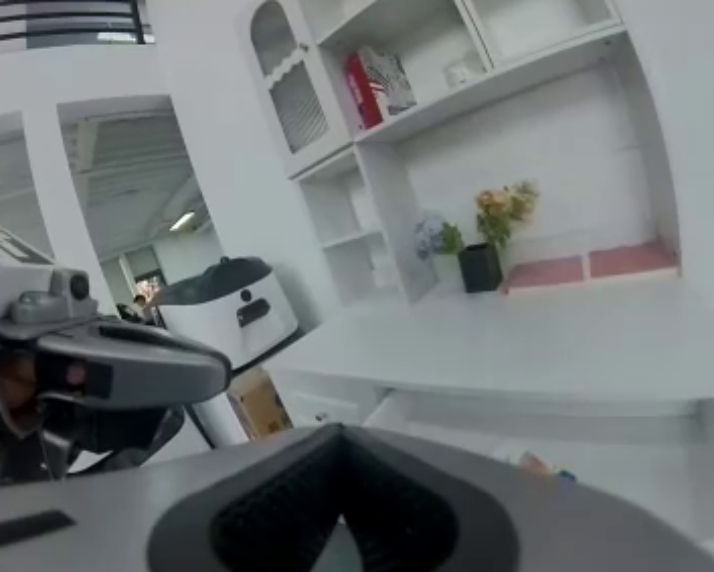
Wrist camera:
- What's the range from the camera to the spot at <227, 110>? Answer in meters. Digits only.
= 1.40
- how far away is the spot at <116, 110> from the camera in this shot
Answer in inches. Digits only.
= 62
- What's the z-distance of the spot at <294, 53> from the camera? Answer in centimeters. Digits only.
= 79
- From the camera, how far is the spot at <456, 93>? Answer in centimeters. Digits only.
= 62
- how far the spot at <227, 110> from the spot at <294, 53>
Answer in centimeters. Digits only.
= 82
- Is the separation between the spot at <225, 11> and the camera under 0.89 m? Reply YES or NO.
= NO.
